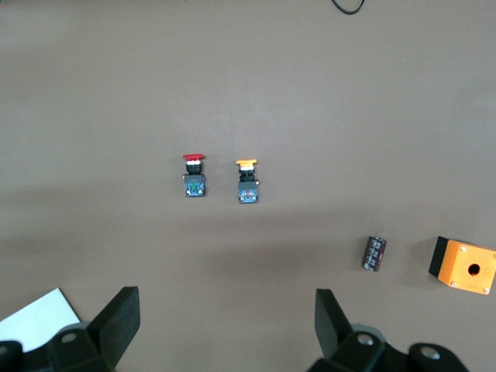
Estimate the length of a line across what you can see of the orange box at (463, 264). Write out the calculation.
Physical size ~ 8.2 cm
Edges: (458, 289), (469, 243)
Size in pixels = sqrt((469 - 458)**2 + (289 - 243)**2) = 47 px
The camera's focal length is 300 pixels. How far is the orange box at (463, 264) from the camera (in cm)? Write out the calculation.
Distance from the camera = focal length * physical size / size in pixels = 300 * 8.2 / 47 = 52.3 cm
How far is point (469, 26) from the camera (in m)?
0.544
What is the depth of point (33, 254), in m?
0.609
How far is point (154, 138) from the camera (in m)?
0.580
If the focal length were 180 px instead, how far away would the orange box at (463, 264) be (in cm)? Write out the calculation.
Distance from the camera = focal length * physical size / size in pixels = 180 * 8.2 / 47 = 31.4 cm
